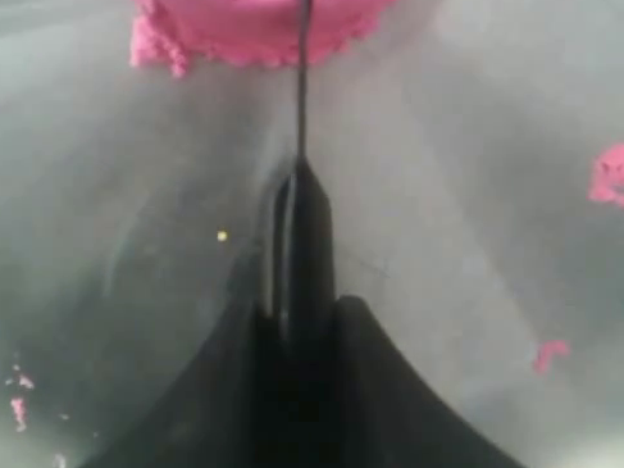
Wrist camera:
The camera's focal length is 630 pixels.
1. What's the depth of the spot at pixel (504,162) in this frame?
0.149 m
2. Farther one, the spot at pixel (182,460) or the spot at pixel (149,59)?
The spot at pixel (149,59)
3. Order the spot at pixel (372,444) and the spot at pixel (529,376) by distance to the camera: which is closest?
The spot at pixel (372,444)
